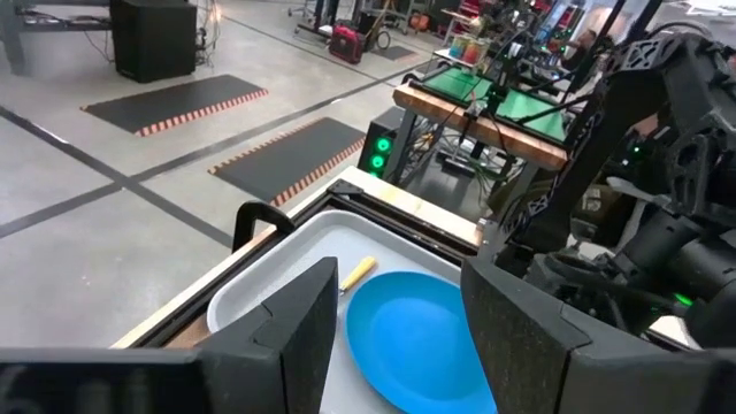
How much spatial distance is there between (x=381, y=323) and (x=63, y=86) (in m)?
3.158

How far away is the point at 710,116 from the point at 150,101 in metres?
3.189

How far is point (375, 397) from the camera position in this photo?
44.2cm

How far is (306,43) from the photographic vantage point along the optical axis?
5365 mm

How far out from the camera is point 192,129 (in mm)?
2592

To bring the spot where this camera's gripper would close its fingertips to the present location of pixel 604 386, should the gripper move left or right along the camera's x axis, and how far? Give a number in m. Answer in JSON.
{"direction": "right", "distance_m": 0.023}

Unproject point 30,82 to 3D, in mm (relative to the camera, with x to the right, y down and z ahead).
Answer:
(-2315, -870, 2513)

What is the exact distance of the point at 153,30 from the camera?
110.76 inches

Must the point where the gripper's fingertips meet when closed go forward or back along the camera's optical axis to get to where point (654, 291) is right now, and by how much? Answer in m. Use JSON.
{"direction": "forward", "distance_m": 0.197}

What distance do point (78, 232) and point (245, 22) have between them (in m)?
4.547

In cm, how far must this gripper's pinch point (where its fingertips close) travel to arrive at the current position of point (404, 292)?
50.1

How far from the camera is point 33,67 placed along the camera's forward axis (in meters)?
2.686

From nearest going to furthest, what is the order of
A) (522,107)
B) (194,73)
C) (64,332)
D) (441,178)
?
(64,332)
(522,107)
(441,178)
(194,73)

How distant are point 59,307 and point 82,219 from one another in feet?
1.691

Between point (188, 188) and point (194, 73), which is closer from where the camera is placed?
point (188, 188)

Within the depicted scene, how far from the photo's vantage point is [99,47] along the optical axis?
321.2cm

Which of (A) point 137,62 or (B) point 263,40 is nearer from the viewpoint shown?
(A) point 137,62

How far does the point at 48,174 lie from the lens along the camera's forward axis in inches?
72.46

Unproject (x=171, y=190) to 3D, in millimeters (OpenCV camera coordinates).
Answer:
(-1068, -106, 1995)

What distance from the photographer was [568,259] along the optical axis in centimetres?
35.3

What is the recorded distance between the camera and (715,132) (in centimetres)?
28.2

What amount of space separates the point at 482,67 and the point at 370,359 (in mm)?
1749

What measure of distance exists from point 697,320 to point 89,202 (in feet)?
7.120

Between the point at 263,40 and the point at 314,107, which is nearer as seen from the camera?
the point at 314,107

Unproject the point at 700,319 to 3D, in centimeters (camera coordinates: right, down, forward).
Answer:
(22.2, 7.3, 24.8)

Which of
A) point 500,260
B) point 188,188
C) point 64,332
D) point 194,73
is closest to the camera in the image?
point 500,260

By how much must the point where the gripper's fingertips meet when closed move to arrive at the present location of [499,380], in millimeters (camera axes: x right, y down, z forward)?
(19, 19, -27)
